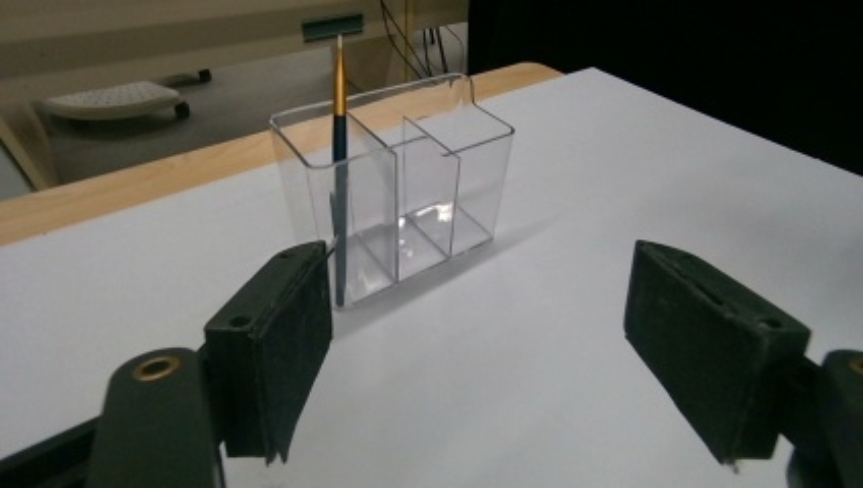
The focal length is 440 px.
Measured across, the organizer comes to 5 in.
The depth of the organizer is 9 in.
